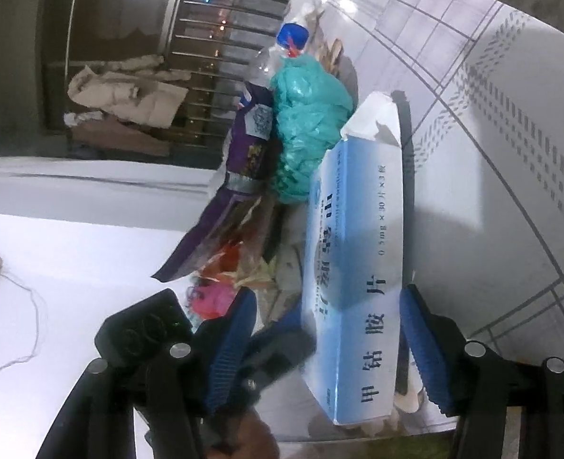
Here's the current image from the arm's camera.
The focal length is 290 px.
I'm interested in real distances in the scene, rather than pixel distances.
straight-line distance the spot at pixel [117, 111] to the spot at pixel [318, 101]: 2.007 m.
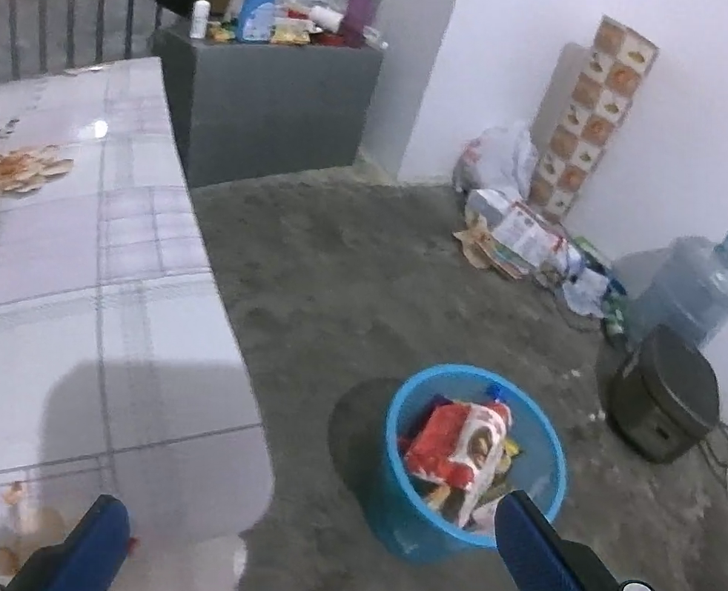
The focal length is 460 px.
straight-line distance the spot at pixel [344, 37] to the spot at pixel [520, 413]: 1.086 m.
